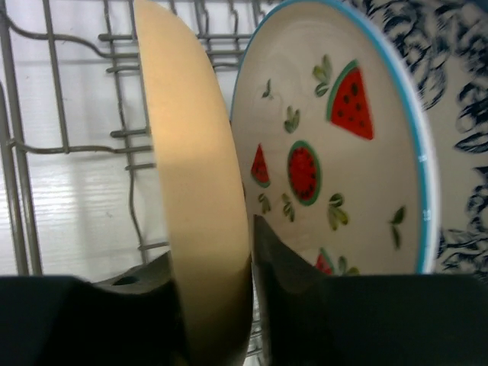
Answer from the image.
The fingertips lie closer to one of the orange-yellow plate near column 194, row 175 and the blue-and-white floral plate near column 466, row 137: the orange-yellow plate.
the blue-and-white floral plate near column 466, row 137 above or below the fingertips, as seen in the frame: Above.
